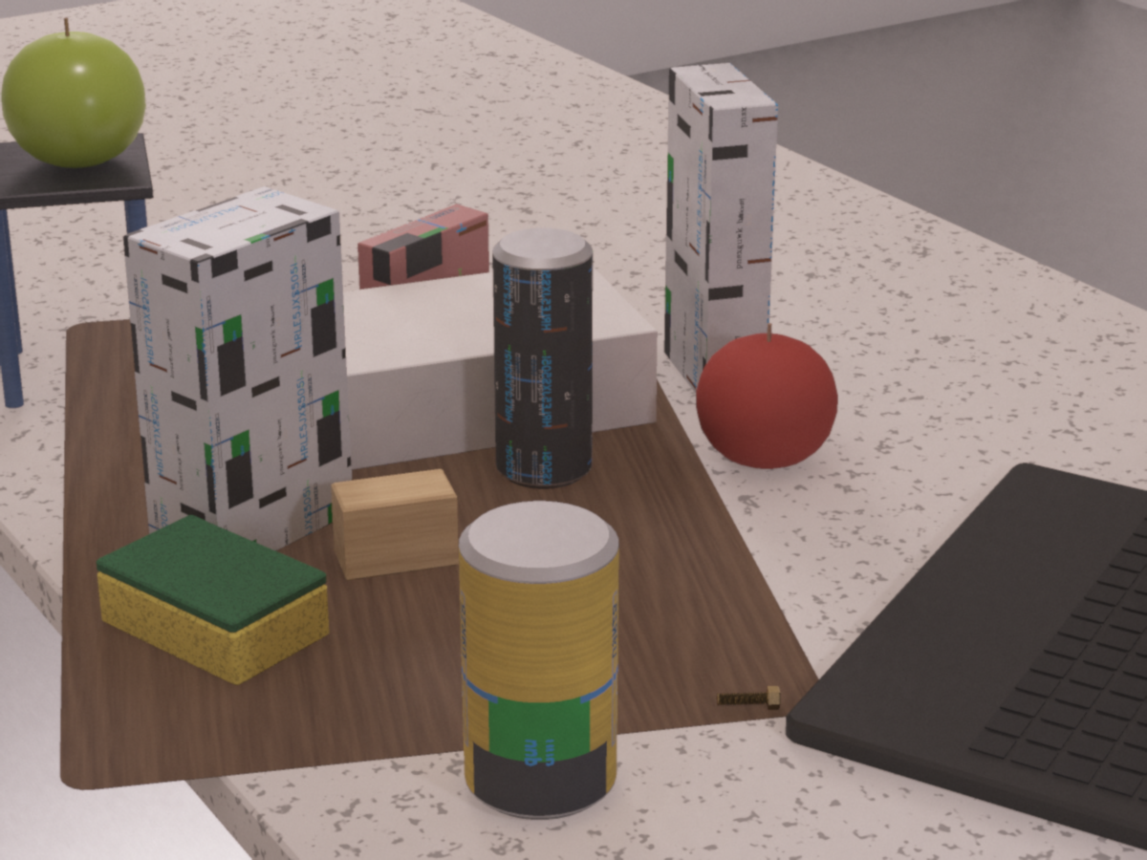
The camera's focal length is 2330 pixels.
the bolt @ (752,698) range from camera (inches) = 42
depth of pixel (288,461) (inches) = 47
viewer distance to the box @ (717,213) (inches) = 52
